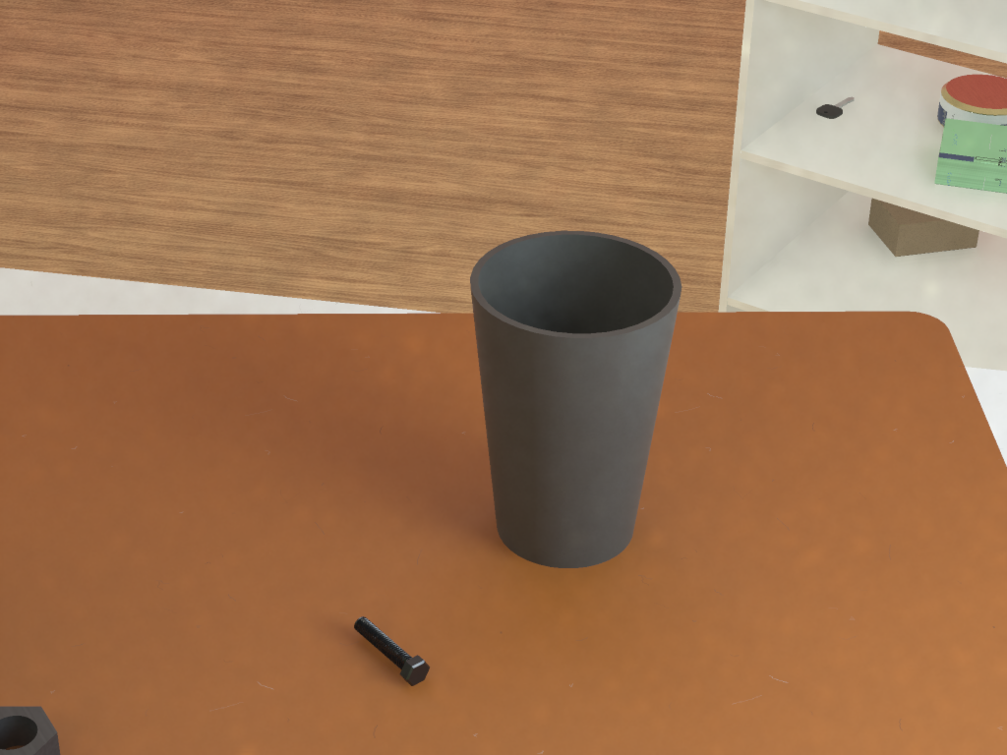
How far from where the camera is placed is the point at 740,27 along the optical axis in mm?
2952

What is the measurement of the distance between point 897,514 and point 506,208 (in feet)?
5.559

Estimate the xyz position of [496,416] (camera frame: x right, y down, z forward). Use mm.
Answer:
(-3, 14, 748)

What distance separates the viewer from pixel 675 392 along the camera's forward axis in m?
0.879

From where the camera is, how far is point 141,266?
7.685 ft

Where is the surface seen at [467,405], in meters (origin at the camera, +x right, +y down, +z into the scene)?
(-0.015, 0.012, 0.868)

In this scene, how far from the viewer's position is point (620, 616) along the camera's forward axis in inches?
29.62

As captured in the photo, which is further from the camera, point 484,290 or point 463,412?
point 463,412

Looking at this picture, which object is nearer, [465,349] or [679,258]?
[465,349]

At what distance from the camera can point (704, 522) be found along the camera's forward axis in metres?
0.802

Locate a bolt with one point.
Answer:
(393, 652)

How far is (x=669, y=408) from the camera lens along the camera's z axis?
869mm

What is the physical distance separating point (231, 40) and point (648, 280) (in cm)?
220.8

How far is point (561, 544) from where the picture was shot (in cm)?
76.8

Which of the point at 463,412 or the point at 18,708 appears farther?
the point at 463,412

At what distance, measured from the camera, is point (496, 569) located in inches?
30.48

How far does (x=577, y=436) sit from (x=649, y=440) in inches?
1.52

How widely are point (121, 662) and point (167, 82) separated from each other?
6.952 feet
